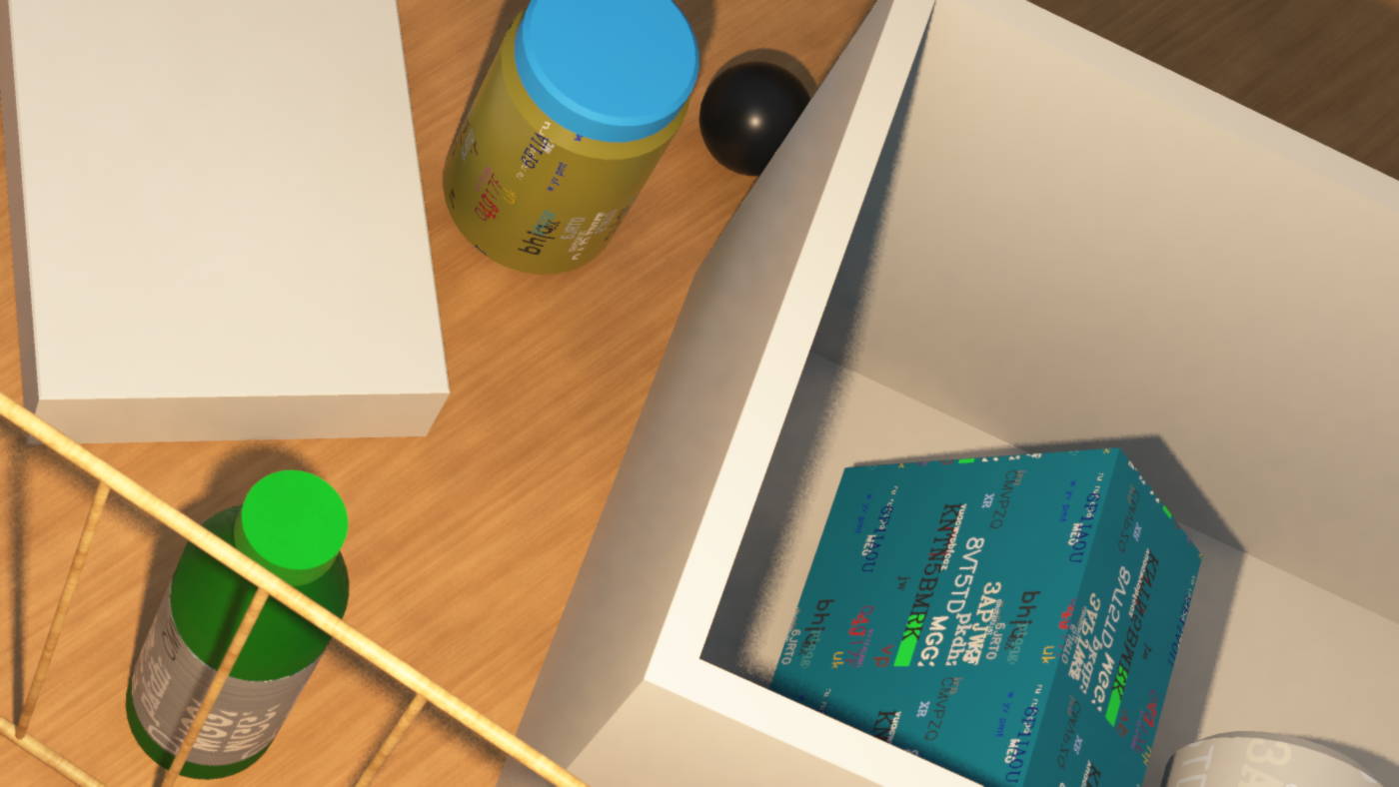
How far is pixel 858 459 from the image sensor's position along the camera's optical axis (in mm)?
1076

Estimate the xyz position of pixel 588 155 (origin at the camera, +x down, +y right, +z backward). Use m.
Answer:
(-0.079, -0.037, -0.990)

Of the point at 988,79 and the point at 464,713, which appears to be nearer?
the point at 464,713

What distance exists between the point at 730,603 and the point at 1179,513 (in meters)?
0.182

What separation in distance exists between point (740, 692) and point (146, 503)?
162 mm

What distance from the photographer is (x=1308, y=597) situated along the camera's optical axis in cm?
111.1

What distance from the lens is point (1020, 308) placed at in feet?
3.360

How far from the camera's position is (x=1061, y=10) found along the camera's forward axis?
47.16 inches

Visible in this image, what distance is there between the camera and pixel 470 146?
1.033 metres

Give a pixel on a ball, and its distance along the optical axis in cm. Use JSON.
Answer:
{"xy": [750, 114], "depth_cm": 108.2}

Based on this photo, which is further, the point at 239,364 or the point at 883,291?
the point at 883,291

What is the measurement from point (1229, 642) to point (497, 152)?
1.068 feet

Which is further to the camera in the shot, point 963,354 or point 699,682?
point 963,354

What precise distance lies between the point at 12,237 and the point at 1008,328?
344 mm

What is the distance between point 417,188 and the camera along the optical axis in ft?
3.369

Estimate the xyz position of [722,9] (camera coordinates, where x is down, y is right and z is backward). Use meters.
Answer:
(-0.148, 0.009, -1.146)

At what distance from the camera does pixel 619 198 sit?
102.5cm

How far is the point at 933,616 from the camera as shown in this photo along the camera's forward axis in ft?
3.155
